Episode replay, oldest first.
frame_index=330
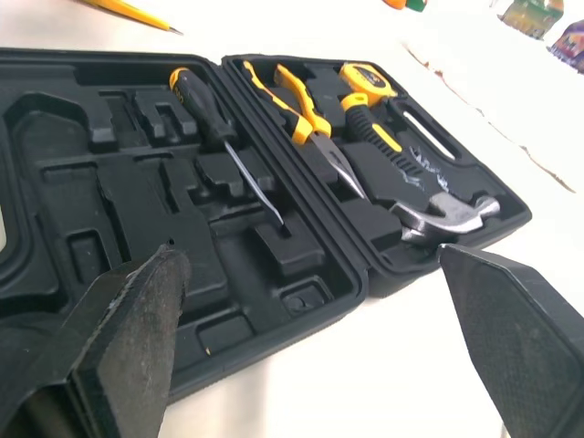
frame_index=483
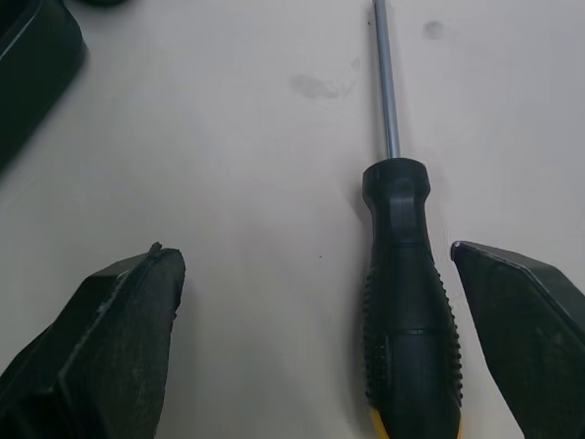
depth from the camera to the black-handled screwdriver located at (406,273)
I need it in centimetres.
The photo places the black-handled screwdriver located at (406,273) at a depth of 10 centimeters.

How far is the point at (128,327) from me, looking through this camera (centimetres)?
From where the picture was taken, the point at (128,327) is about 7 centimeters away.

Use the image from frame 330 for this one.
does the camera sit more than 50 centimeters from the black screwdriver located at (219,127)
no

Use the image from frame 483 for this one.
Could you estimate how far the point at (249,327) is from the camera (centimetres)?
The camera sees the point at (249,327) at a depth of 11 centimeters.

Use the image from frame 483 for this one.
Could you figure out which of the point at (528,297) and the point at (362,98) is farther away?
Looking at the point at (528,297) and the point at (362,98), the one further back is the point at (362,98).

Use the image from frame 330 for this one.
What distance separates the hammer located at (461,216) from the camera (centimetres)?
The camera sees the hammer located at (461,216) at a depth of 25 centimeters.

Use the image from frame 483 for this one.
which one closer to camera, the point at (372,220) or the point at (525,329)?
Measured from the camera, the closer of the point at (372,220) and the point at (525,329) is the point at (525,329).

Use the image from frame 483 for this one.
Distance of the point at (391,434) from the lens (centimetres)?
From the lens, the point at (391,434) is about 9 centimeters away.

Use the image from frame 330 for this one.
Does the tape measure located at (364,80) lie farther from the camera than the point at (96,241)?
yes

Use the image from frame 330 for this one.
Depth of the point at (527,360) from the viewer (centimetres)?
The point at (527,360) lies at roughly 6 centimeters from the camera.

